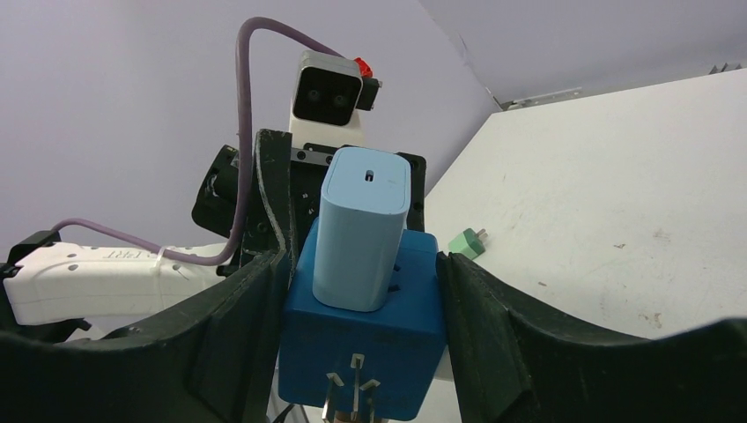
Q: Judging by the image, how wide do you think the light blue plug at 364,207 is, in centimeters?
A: Approximately 2.3 cm.
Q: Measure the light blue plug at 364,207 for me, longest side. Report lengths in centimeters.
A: It's 5.0 cm long.
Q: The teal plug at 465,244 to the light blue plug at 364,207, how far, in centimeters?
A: Estimated: 49.2 cm.
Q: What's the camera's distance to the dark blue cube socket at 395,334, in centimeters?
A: I'd say 11.9 cm.
